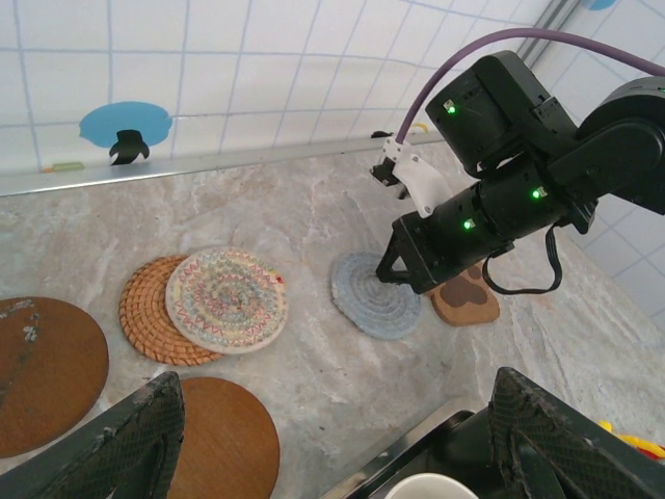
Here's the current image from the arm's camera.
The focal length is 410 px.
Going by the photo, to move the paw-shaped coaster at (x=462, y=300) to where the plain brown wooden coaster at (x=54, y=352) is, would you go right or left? left
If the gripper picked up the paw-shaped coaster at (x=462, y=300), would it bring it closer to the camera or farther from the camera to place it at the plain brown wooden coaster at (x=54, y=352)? closer
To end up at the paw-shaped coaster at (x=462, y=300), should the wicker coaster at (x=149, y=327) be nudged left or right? right
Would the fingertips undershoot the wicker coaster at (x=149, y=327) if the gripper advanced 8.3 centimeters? yes
